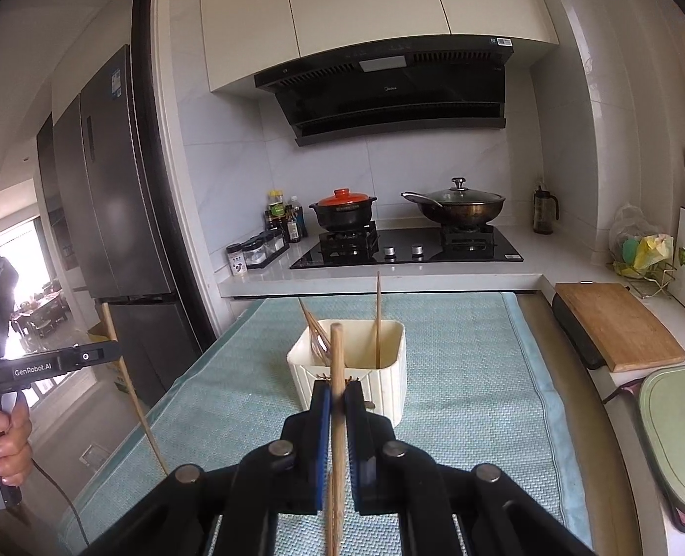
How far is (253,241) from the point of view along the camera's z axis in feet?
3.631

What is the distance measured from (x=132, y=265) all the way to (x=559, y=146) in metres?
1.766

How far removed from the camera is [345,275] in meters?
0.889

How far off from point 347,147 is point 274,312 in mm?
848

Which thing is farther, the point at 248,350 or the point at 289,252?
the point at 289,252

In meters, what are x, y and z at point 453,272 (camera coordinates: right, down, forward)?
(0.305, -0.020, 0.794)

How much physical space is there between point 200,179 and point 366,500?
3.569 feet

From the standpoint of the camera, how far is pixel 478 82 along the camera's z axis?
0.874 metres

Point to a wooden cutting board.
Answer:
[610,322]

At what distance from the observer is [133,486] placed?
0.325 meters

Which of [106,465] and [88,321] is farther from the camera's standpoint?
[88,321]

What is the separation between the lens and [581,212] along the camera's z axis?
2.534 feet

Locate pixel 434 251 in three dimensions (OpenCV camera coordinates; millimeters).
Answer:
(307, -91, 974)

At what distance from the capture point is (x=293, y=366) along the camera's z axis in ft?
1.359

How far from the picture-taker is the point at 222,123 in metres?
1.033

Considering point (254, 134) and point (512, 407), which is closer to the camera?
point (512, 407)

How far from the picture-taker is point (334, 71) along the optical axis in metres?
0.919

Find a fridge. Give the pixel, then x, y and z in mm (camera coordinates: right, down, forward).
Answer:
(109, 204), at (-963, -338, 962)

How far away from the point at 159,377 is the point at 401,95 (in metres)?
1.731
